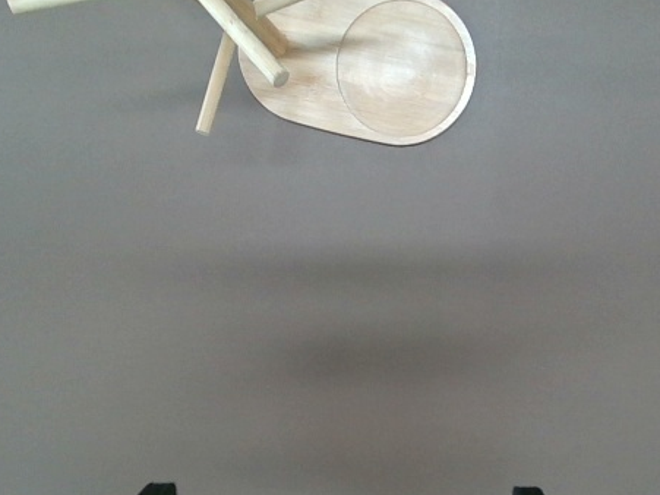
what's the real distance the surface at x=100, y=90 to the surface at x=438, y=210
339 millimeters.
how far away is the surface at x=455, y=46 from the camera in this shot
512 millimeters.
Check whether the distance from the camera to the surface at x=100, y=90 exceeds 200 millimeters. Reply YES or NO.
YES.
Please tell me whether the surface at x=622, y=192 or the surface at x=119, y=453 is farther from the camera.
The surface at x=119, y=453.
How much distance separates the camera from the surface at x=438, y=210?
547 millimeters.
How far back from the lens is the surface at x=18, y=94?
572 millimeters.
